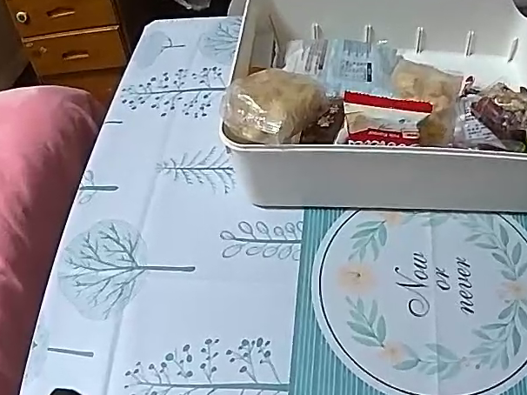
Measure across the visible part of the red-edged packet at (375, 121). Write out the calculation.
True span ~ 5.7 cm
Edge pixels: (344, 117), (418, 127)
Span in the image = sqrt((418 - 344)**2 + (127 - 117)**2) = 75 px
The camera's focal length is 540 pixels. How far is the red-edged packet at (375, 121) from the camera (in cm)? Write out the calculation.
Depth = focal length * true span / span in the image = 540 * 5.7 / 75 = 41.0 cm
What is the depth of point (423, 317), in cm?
40.5
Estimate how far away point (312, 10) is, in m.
0.534
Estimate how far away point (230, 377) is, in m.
0.380
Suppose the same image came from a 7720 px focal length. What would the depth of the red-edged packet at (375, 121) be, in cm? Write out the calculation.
Depth = focal length * true span / span in the image = 7720 * 5.7 / 75 = 586.7 cm
